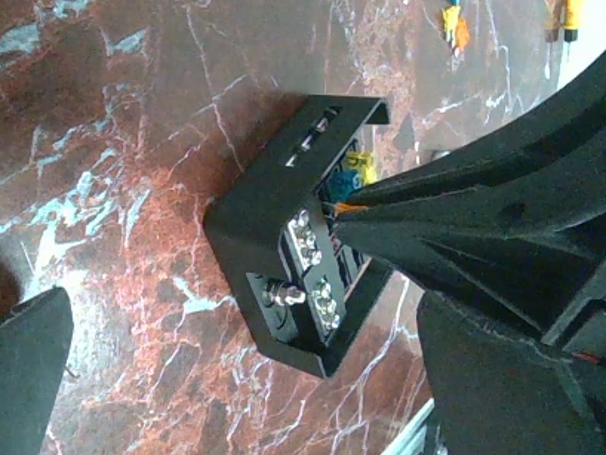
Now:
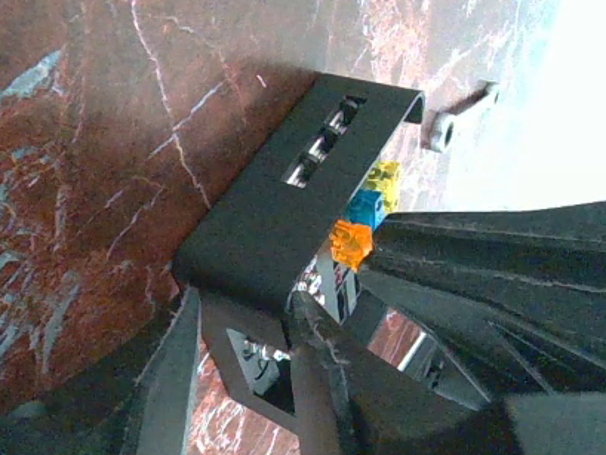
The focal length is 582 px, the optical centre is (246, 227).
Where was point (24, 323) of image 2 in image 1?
[116, 203]
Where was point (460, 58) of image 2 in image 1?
[451, 107]
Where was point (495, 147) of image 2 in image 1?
hidden
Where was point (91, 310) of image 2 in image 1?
[157, 212]
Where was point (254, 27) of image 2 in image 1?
[267, 42]
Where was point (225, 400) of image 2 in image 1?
[255, 345]
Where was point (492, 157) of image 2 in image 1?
hidden
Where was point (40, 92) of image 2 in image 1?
[134, 52]
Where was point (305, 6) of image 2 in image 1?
[305, 35]
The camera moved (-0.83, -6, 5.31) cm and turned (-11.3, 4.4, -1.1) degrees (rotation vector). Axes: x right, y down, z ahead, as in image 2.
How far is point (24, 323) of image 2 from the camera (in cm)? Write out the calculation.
In image 1: (116, 203)
Lens distortion: small
With the camera's turn undone = (116, 203) rotated by (11.3, -4.4, 1.1) degrees = (65, 81)
Disparity in y = 81 - 323 = -242 px
Pixels from centre = 81 - 227 = -146 px
Depth = (focal length * move down - pixels from centre * move ahead) / disparity = (582 * (-6) - (-146) * 5.31) / (-242) = (-3492 - (-775.26)) / (-242) = -2716.74 / (-242) = 11.2 cm
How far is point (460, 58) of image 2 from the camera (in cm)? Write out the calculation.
In image 1: (451, 107)
Lens distortion: small
With the camera's turn undone = (451, 107) rotated by (11.3, -4.4, 1.1) degrees = (416, -11)
Disparity in y = -11 - 58 = -69 px
Pixels from centre = -11 - 227 = -238 px
Depth = (focal length * move down - pixels from centre * move ahead) / disparity = (582 * (-6) - (-238) * 5.31) / (-69) = (-3492 - (-1263.78)) / (-69) = -2228.22 / (-69) = 32.3 cm
